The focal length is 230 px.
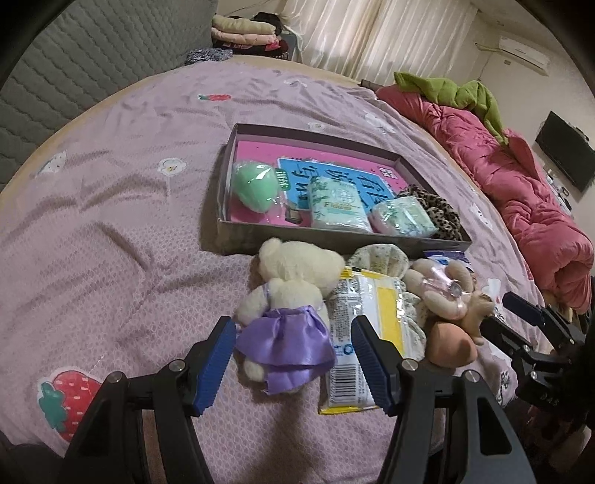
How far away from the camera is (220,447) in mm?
99

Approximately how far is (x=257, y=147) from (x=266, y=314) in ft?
0.86

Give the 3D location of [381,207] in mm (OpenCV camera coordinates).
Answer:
(93, -57, 230)

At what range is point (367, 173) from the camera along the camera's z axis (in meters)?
0.33

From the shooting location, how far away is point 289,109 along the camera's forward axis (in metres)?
0.42

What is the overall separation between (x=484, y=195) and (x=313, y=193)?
0.77m

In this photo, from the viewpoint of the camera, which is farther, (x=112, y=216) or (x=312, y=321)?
(x=112, y=216)

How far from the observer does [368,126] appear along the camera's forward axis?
49.3cm

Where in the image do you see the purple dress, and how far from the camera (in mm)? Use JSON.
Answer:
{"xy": [289, 338], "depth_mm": 123}

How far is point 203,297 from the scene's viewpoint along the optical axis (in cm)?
15.3

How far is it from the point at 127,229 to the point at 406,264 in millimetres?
251

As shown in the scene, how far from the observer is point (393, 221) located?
0.720 ft

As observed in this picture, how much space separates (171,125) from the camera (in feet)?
0.94

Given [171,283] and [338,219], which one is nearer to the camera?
[171,283]

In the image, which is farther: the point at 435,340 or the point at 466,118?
the point at 466,118

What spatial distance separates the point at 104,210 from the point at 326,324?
0.24 metres

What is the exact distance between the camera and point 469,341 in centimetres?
14.8

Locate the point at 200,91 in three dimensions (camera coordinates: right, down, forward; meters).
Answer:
(-0.227, -0.404, 0.401)
